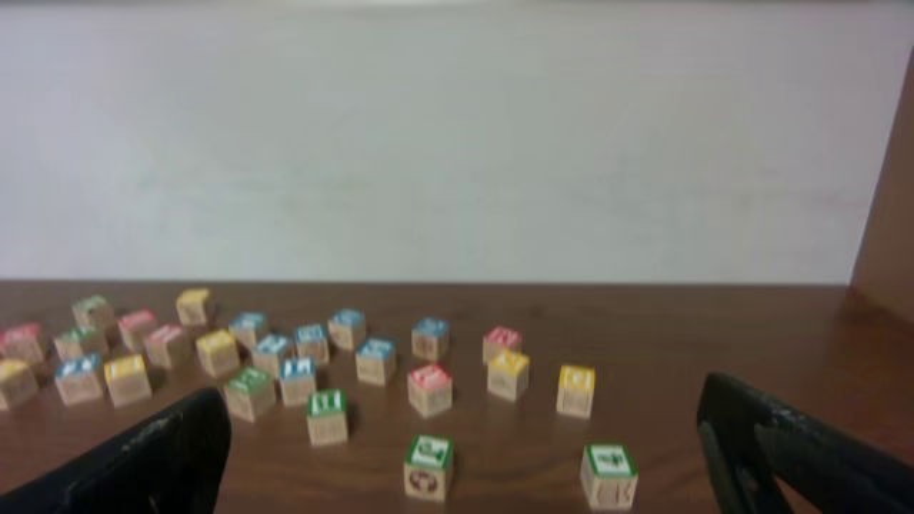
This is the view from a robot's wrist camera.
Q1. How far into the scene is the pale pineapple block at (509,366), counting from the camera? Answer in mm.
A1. 431mm

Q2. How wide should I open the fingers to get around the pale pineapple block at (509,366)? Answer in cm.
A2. 3.6cm

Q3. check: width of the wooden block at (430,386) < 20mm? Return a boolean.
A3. false

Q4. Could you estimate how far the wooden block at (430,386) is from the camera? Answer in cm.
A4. 40.5cm

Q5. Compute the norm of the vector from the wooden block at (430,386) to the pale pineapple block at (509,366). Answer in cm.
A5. 7.7cm

